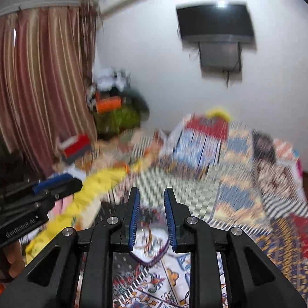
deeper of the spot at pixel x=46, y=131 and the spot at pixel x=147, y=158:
spot at pixel x=46, y=131
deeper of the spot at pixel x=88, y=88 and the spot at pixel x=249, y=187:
spot at pixel x=88, y=88
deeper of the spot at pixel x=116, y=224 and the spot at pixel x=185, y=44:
spot at pixel x=185, y=44
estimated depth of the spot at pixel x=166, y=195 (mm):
109
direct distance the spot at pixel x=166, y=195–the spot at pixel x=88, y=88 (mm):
2131
